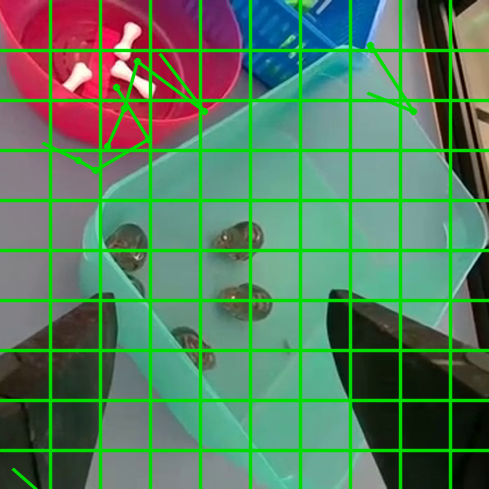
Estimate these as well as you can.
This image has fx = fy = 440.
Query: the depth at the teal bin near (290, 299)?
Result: Close to 245 millimeters.
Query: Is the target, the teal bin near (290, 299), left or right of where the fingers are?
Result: Right!
